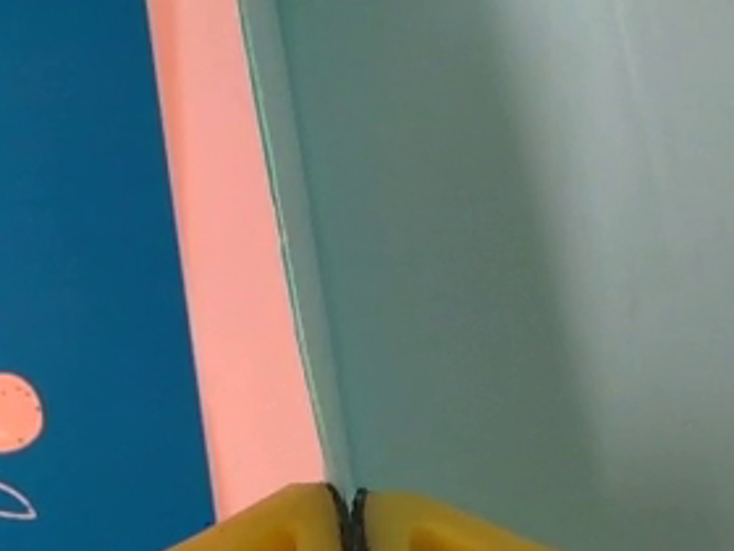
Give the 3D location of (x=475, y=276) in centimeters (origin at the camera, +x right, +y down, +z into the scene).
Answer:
(1.4, 0.0, 13.4)

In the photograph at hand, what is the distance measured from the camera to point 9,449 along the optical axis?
473 millimetres

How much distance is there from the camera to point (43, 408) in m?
0.473

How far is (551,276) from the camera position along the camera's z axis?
0.440 ft

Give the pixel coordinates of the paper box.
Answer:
(688,274)

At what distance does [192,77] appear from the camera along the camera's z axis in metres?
0.461

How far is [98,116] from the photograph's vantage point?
0.459m

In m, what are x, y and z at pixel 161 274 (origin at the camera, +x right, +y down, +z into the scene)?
(-0.094, -0.001, 0.472)

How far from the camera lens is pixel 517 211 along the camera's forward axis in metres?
0.135

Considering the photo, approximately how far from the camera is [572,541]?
5.17 inches

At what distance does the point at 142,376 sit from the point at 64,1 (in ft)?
0.570

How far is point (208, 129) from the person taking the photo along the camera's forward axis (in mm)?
466
